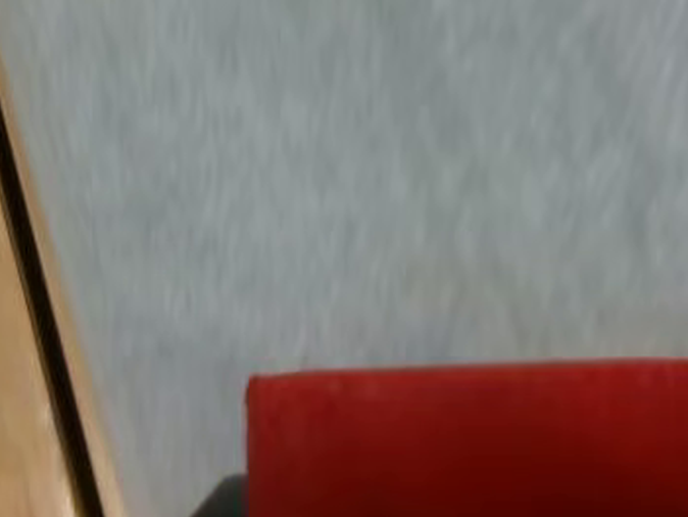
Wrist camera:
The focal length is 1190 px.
(1) How far away from the viewer does the red cube @ column 494, row 492 sit? In cm, please. Return JSON.
Solution: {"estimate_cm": 9.1}
(2) Give me the range from the camera to the surface at column 465, row 116. In cm, please. Return JSON.
Solution: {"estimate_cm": 32.9}
(3) How far off is the surface at column 146, row 363 from whoever took this picture? In cm, please. Return JSON.
Solution: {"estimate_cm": 31.2}
(4) Depth estimate for the surface at column 97, row 296, please. In cm, please. Return JSON.
Solution: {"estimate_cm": 31.5}
(5) Roughly how far is the red cube @ column 494, row 492 from the surface at column 298, row 120 in the actual scene? In cm, please. Return JSON.
Solution: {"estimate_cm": 24.4}
(6) the depth at the surface at column 661, row 469? In cm, please. Return JSON.
Solution: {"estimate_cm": 9.0}
